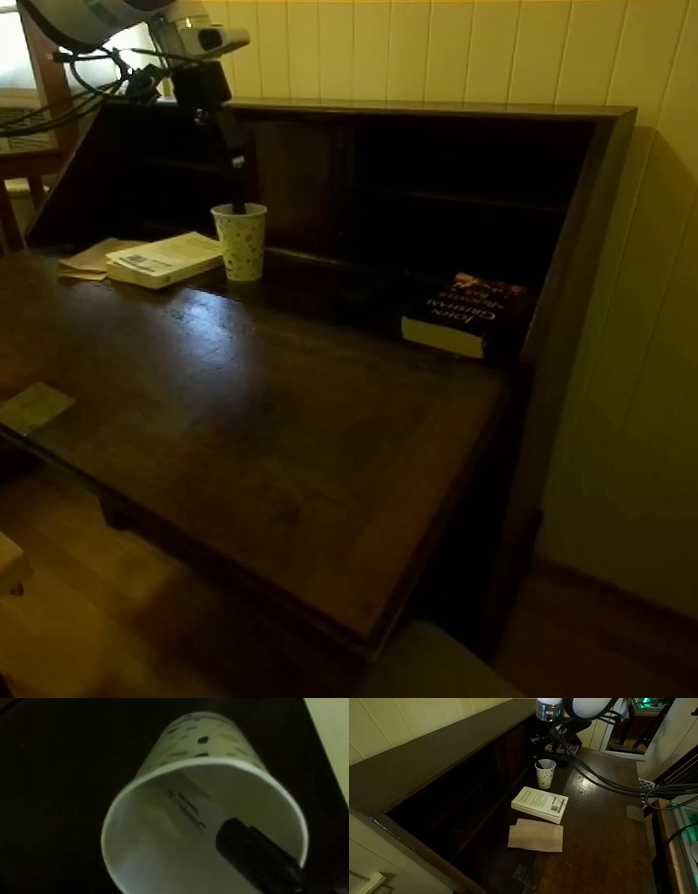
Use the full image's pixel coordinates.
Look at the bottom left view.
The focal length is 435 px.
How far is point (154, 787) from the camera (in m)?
0.26
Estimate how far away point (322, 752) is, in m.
0.27
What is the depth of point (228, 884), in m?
0.22
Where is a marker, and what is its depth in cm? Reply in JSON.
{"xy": [260, 864], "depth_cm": 18.7}
